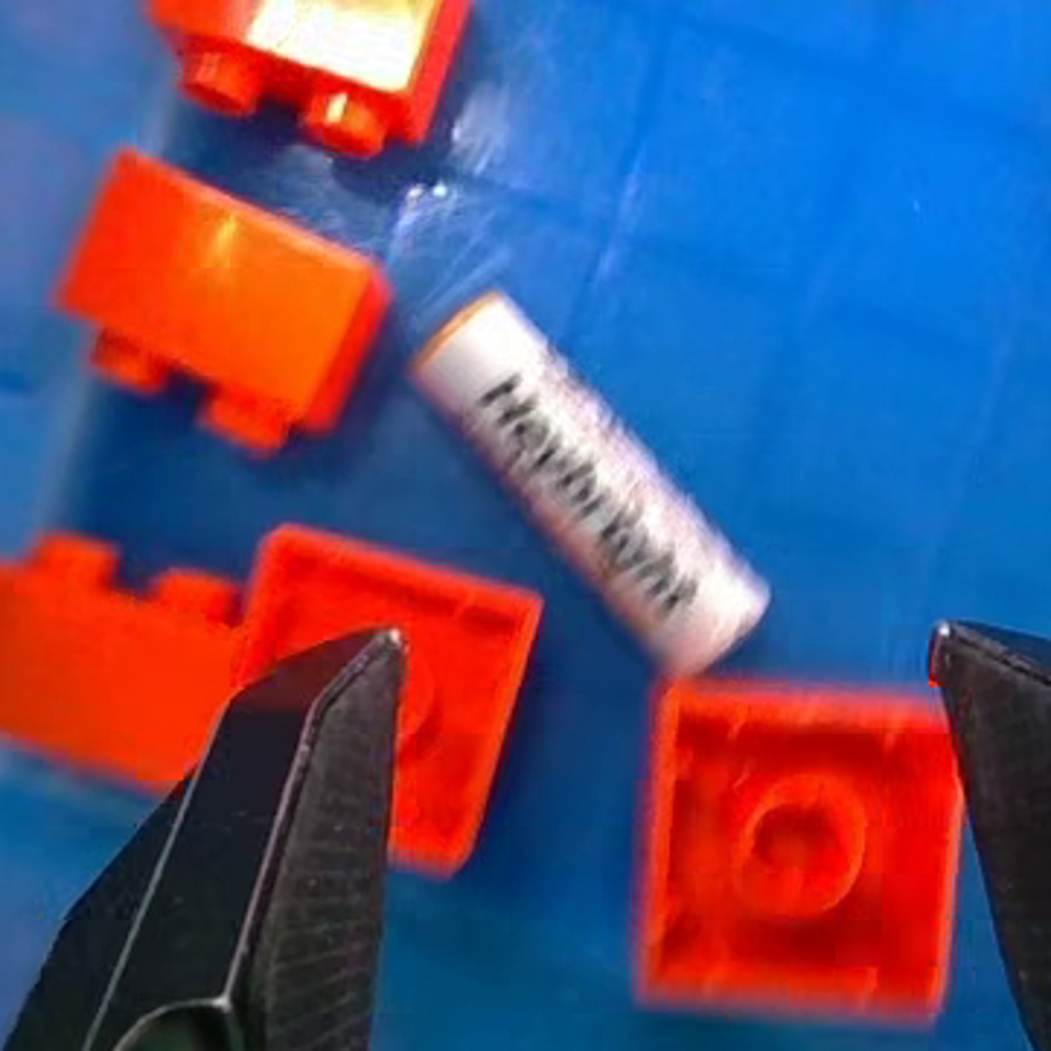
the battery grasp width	0.6 inches
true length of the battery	2.0 inches
